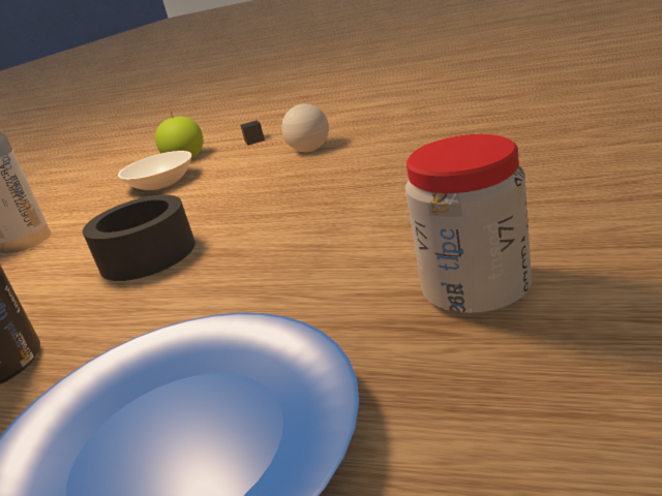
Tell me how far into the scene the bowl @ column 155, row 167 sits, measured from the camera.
It's roughly 88.7 cm from the lens.
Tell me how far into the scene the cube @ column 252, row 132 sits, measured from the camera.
It's roughly 93.8 cm from the lens.
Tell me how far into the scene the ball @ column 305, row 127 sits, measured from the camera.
It's roughly 80.3 cm from the lens.
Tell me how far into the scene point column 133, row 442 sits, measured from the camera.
It's roughly 36.8 cm from the lens.
